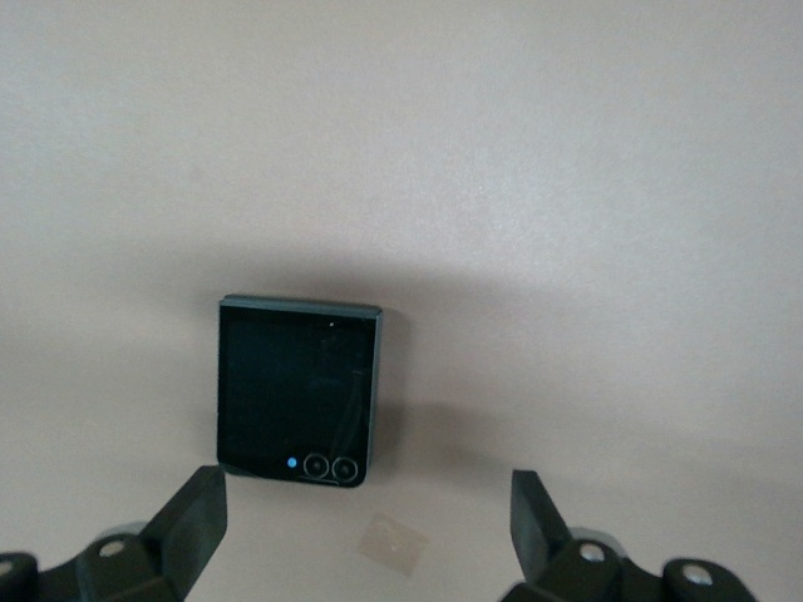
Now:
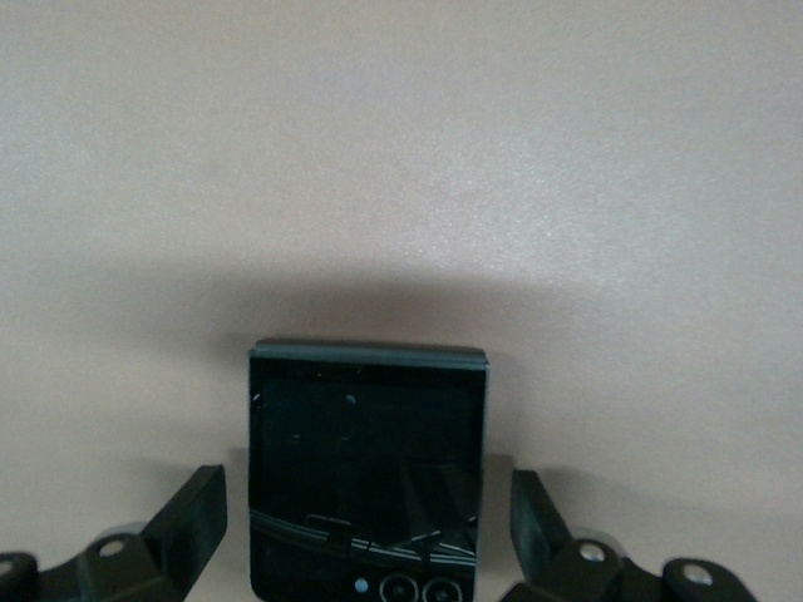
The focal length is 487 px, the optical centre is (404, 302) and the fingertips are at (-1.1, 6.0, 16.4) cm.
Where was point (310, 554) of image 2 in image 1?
[259, 441]
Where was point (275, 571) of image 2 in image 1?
[234, 450]
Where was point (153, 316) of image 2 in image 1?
[152, 277]
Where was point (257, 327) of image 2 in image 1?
[228, 287]
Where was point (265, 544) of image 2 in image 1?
[228, 433]
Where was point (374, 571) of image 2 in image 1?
[301, 452]
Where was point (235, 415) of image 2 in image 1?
[208, 347]
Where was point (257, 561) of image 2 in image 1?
[222, 443]
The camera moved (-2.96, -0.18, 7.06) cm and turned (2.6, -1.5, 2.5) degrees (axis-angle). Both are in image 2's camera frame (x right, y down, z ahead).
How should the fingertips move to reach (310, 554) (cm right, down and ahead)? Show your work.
Same point in image 1: (259, 441)
Lens distortion: small
Corrected for the turn = (259, 441) rotated by (-2.6, 1.5, -2.5) degrees = (278, 470)
Disparity in y = 470 - 554 = -84 px
Pixels from centre = 470 - 302 = 168 px
Depth = (focal length * move down - pixels from centre * move ahead) / disparity = (487 * (-0.18) - 168 * 7.06) / (-84) = (-87.66 - 1186.08) / (-84) = -1273.74 / (-84) = 15.2 cm
Right of the camera = (x - centre x) * depth / focal length = (310 - 404) * 15.2 / 487 = -2.9 cm
Down from the camera = (y - centre y) * depth / focal length = (554 - 302) * 15.2 / 487 = 7.9 cm
From the fingertips = (right, down, depth) - fingertips = (-2.9, 7.9, 15.2) - (-1.1, 6.0, 16.4) = (-1.8, 1.9, -1.2) cm
If I closed now, would that point be between the fingertips? maybe
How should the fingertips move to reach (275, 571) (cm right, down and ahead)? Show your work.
Same point in image 1: (234, 450)
Lens distortion: small
Corrected for the turn = (234, 450) rotated by (-2.6, 1.5, -2.5) degrees = (253, 480)
Disparity in y = 480 - 571 = -91 px
Pixels from centre = 480 - 302 = 178 px
Depth = (focal length * move down - pixels from centre * move ahead) / disparity = (487 * (-0.18) - 178 * 7.06) / (-91) = (-87.66 - 1256.68) / (-91) = -1344.34 / (-91) = 14.8 cm
Right of the camera = (x - centre x) * depth / focal length = (275 - 404) * 14.8 / 487 = -3.9 cm
Down from the camera = (y - centre y) * depth / focal length = (571 - 302) * 14.8 / 487 = 8.2 cm
From the fingertips = (right, down, depth) - fingertips = (-3.9, 8.2, 14.8) - (-1.1, 6.0, 16.4) = (-2.8, 2.2, -1.6) cm
If I closed now, would that point be between the fingertips? no
